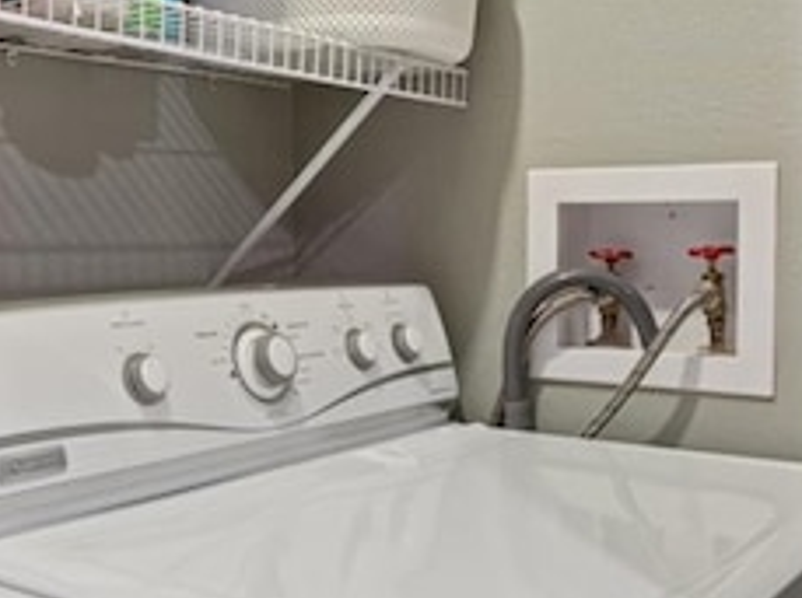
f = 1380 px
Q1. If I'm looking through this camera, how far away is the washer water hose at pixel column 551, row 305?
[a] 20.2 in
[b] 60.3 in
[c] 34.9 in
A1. [b] 60.3 in

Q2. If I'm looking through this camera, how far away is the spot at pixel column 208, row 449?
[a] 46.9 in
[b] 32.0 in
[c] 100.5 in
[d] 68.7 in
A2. [a] 46.9 in

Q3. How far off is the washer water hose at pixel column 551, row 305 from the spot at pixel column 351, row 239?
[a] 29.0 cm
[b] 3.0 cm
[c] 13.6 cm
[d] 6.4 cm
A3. [a] 29.0 cm

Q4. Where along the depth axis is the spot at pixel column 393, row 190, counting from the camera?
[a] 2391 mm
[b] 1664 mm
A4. [b] 1664 mm

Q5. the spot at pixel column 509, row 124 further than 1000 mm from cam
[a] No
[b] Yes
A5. [b] Yes

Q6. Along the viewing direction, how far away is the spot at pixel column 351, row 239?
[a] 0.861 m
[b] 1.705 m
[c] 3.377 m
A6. [b] 1.705 m

